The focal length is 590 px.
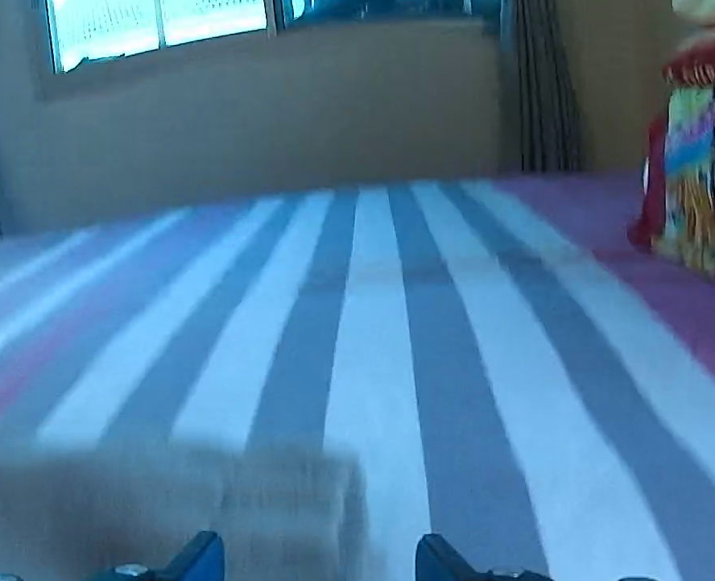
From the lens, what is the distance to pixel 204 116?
5.952 ft

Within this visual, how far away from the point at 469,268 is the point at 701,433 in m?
0.341

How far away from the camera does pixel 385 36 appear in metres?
1.815

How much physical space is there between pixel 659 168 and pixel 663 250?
0.540ft

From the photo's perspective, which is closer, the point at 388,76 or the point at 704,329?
the point at 704,329

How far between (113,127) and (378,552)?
185.4cm

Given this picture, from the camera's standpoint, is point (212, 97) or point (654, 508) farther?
point (212, 97)

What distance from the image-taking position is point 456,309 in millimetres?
510

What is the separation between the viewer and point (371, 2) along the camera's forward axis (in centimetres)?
202.1

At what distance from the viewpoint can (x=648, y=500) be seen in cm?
25.8

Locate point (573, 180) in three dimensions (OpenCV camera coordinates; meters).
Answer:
(0.447, -0.242, 1.187)

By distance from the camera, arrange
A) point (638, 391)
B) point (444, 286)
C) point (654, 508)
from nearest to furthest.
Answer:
1. point (654, 508)
2. point (638, 391)
3. point (444, 286)

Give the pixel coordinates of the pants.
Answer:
[113, 502]

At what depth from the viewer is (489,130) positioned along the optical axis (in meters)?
1.891

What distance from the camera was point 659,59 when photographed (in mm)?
1643

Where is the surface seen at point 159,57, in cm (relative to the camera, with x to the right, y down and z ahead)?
(-61.5, -77.7, 177.5)

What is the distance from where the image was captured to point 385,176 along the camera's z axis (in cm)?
189.7

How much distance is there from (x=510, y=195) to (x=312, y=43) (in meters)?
1.072
